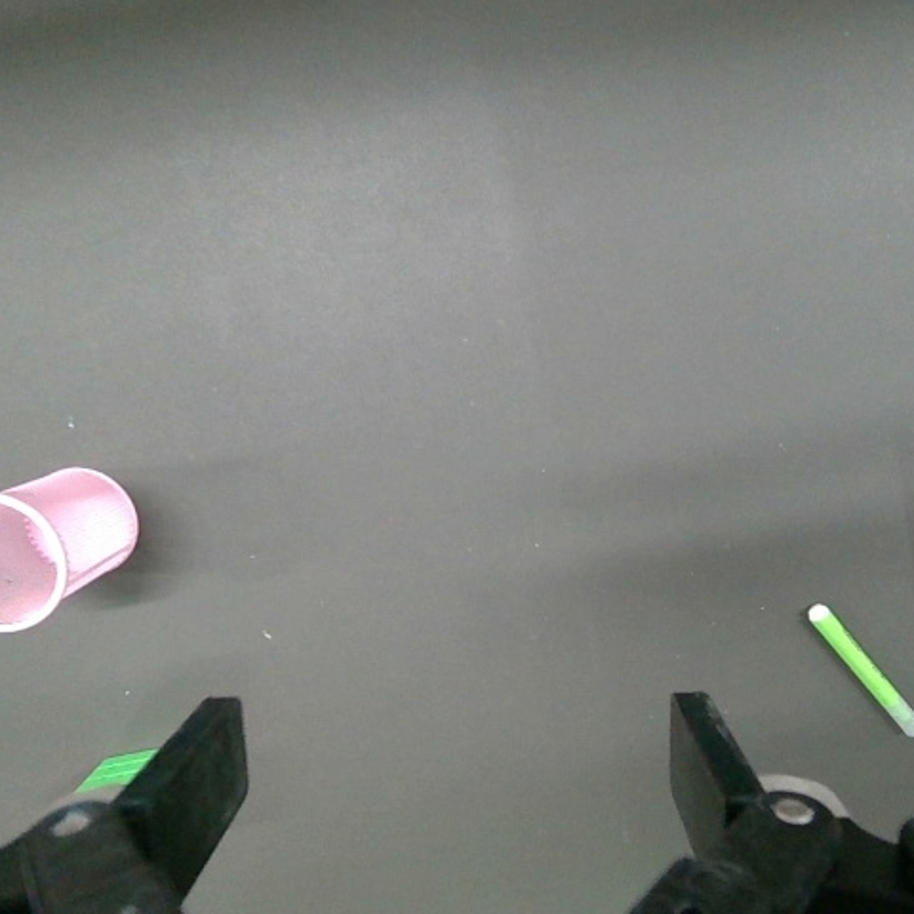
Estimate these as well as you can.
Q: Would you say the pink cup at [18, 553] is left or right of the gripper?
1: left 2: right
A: 1
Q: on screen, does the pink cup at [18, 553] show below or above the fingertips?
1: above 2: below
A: 1
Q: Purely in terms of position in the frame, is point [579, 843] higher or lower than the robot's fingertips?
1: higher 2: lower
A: 2
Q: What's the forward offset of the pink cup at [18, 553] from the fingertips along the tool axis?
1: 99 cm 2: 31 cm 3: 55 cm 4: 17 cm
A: 2
